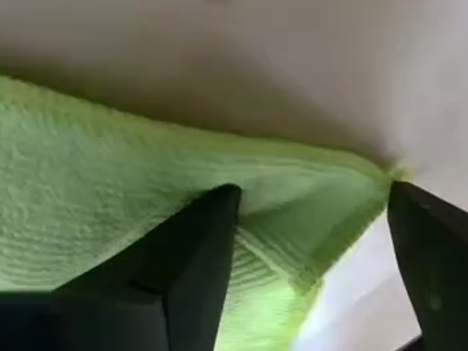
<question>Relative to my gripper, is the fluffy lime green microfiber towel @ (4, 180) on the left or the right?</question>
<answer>Left, that's it.</answer>
